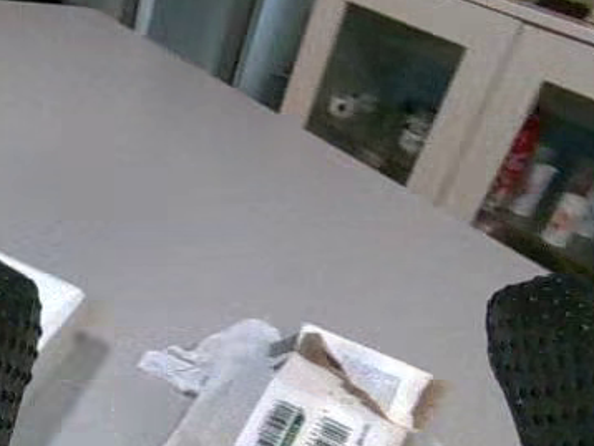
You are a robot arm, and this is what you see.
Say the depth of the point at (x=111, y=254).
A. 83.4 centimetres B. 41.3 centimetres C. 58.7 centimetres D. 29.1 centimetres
B. 41.3 centimetres
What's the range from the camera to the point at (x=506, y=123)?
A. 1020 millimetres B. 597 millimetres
A. 1020 millimetres
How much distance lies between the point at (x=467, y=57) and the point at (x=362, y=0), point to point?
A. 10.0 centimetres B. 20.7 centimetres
B. 20.7 centimetres
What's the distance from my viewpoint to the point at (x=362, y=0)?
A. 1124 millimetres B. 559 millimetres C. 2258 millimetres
A. 1124 millimetres
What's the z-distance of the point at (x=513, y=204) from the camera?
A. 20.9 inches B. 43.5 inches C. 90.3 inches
B. 43.5 inches
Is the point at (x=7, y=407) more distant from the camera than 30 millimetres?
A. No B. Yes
B. Yes
